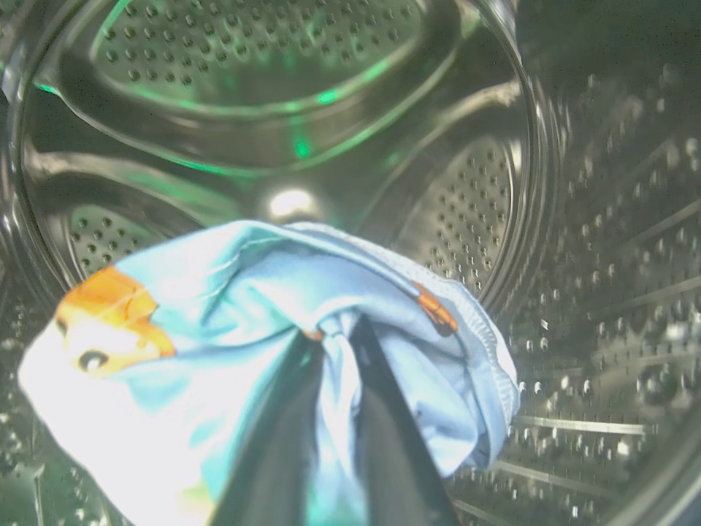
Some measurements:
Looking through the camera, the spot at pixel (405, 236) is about 14.5 inches away.
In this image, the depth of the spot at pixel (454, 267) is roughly 14.9 inches.
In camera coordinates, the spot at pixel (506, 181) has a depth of 14.3 inches.
